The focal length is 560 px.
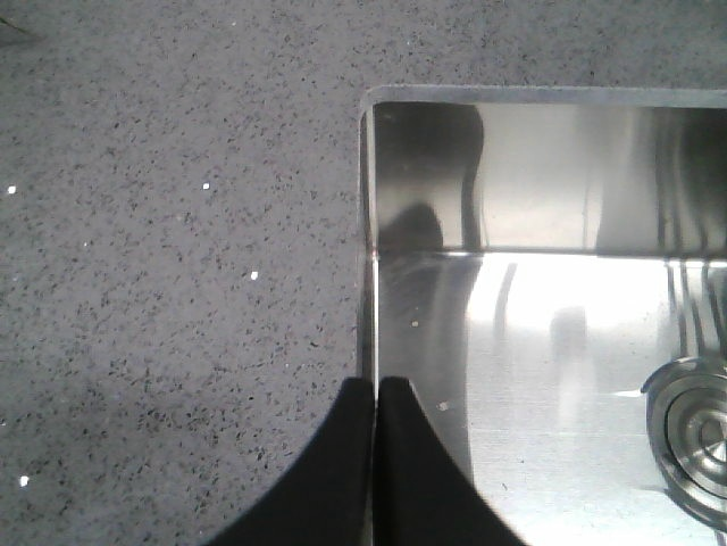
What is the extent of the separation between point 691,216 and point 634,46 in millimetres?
193

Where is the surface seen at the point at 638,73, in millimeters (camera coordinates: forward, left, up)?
(357, -182, 113)

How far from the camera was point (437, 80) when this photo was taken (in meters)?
0.351

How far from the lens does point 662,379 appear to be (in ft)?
1.661

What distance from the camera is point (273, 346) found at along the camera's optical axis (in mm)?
268

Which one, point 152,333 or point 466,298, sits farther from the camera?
point 466,298

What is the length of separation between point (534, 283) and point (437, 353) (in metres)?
0.133

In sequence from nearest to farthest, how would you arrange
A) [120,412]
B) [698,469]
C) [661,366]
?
[120,412]
[698,469]
[661,366]

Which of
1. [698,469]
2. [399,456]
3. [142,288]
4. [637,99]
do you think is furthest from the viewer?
[698,469]

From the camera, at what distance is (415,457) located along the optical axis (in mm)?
85

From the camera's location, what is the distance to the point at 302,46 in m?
0.363

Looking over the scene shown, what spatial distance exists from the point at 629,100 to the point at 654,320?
0.883ft

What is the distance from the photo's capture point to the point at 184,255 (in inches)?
11.41

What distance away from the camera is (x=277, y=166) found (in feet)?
1.042

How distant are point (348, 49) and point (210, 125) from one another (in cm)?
10.4

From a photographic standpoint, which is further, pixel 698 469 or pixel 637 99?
pixel 698 469

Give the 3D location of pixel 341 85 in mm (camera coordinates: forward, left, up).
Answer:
(348, 7, 103)

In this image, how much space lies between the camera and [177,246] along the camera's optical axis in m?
0.292

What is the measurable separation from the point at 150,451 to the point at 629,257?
0.474 m

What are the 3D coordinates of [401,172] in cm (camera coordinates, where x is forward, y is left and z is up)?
(43.8, -3.9, 6.2)

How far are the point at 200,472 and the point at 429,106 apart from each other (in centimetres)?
24.7

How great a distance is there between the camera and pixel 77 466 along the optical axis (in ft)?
0.793

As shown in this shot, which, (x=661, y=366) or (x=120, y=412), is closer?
(x=120, y=412)
